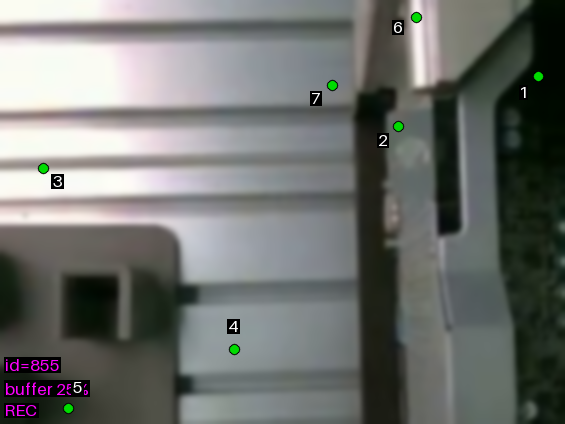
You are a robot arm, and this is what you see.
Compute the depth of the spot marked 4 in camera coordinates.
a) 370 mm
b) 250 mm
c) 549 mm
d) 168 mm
a
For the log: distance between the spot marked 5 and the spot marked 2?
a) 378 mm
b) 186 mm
b
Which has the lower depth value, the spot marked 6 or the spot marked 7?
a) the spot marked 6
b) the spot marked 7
a
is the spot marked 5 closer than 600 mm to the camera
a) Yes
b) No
a
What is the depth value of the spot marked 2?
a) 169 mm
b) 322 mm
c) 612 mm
b
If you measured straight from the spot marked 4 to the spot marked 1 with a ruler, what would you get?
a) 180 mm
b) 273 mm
a
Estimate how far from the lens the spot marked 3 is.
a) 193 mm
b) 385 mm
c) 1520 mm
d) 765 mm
b
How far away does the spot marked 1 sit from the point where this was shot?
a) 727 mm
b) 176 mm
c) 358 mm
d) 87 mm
c
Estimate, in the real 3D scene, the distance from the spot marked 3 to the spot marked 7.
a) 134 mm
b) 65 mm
a
